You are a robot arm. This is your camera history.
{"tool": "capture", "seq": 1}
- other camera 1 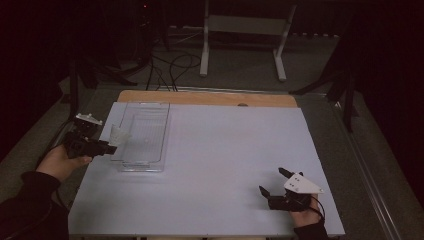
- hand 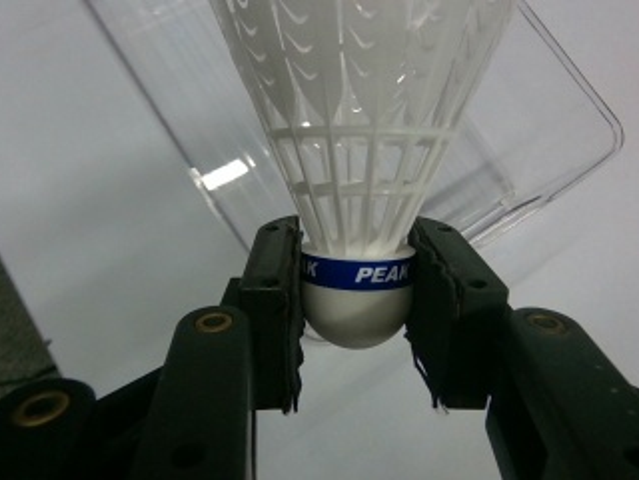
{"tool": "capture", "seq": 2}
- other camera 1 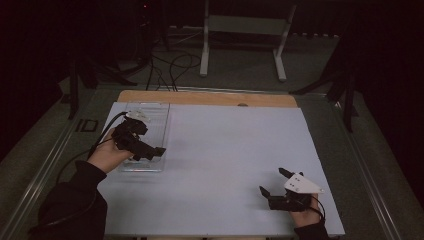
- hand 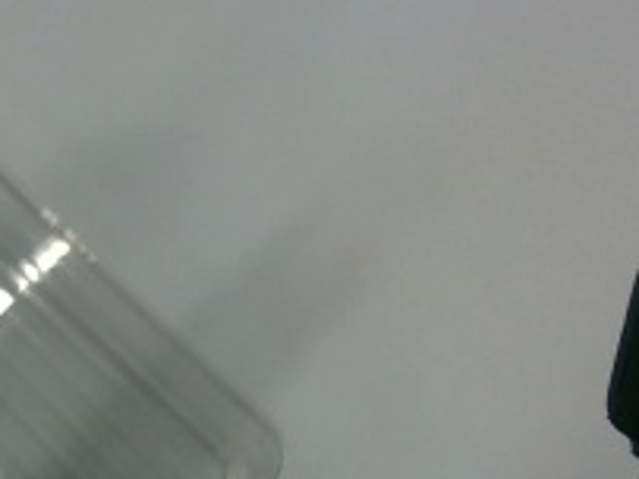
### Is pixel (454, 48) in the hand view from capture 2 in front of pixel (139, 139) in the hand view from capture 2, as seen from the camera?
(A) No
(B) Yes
A

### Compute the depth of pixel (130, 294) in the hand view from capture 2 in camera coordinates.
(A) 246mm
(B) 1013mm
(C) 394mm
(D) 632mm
A

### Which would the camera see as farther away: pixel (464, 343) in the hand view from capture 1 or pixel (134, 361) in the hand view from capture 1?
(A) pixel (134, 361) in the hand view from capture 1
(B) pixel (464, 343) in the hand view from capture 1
A

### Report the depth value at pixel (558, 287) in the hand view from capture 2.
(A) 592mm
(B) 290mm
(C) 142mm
B

